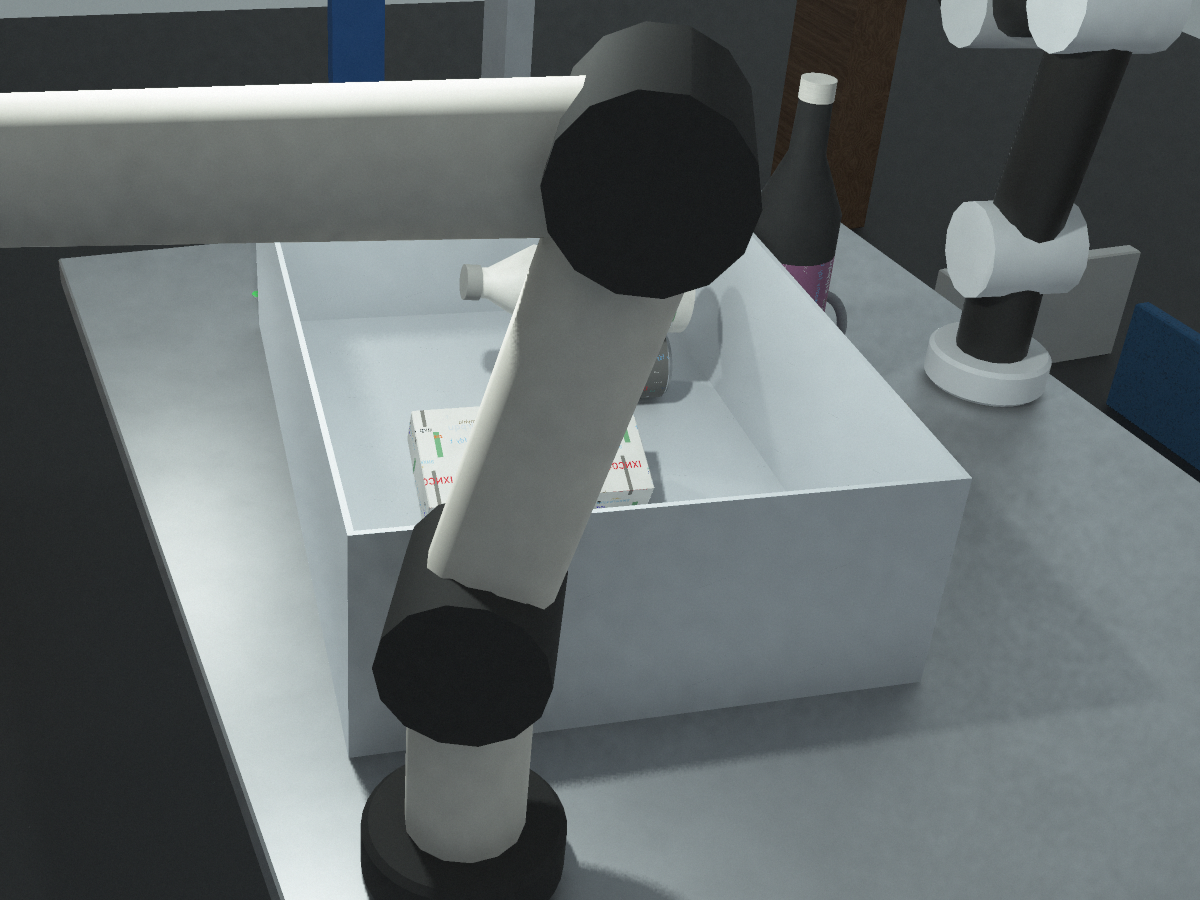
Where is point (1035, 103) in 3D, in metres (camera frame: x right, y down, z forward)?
(0.371, -0.295, 1.275)

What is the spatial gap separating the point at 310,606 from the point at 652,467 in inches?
12.99

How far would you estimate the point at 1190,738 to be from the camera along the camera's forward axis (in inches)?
40.28

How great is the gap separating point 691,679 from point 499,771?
0.221 metres

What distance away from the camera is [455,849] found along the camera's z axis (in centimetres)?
82.3

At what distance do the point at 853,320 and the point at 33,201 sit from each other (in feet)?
3.368

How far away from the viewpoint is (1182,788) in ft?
3.215

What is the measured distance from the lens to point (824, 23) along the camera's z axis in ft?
12.973

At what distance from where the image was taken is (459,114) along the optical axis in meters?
0.623

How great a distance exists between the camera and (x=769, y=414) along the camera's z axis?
126.4 cm

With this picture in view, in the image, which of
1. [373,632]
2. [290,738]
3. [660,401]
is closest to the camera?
[373,632]

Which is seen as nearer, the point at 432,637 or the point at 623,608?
the point at 432,637

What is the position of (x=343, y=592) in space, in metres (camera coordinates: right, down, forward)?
(-0.153, 0.085, 0.893)

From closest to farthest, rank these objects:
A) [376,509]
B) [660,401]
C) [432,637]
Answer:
[432,637] → [376,509] → [660,401]

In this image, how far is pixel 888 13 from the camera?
12.674ft

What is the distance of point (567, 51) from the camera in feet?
17.657

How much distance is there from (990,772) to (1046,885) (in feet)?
0.314

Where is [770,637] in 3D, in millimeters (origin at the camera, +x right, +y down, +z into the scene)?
(112, 124, 987)

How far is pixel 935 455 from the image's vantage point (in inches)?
39.27

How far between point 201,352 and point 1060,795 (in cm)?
83.4

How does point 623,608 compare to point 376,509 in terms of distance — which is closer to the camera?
point 623,608

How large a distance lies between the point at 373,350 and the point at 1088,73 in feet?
2.196

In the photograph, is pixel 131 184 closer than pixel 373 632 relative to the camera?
Yes
